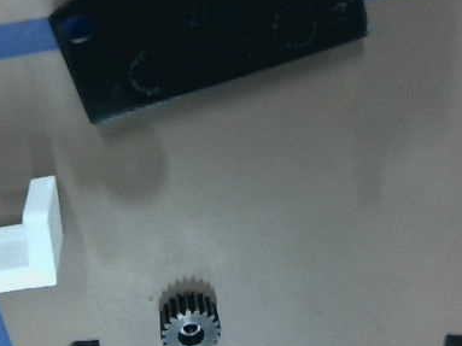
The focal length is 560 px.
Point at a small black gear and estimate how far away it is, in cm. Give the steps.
Position in the image: (191, 330)
Edges: (161, 325), (218, 325)
Size in pixels = 218 - 161 = 57 px
Real size ≈ 2.1 cm
Distance = focal length * real size / size in pixels = 560 * 2.1 / 57 = 20.6 cm
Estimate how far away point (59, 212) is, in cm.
18.4
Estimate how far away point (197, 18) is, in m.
0.161
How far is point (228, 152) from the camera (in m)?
0.187
